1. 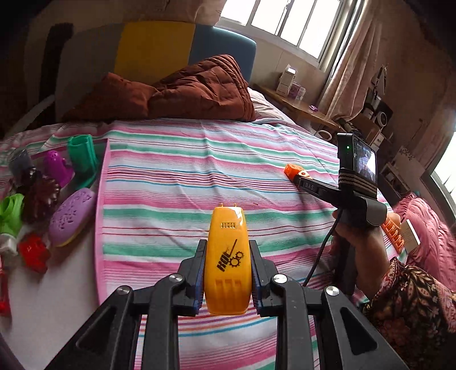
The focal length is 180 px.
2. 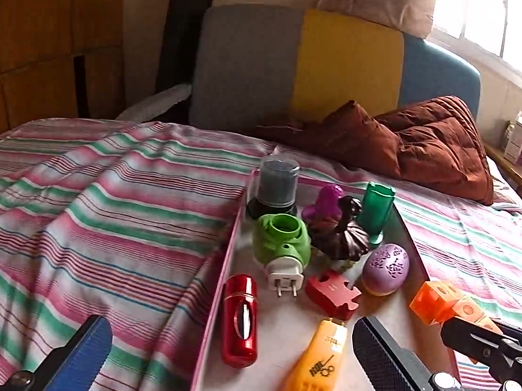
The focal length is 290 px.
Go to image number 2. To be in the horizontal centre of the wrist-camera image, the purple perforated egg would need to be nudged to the left.
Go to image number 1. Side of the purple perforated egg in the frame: left.
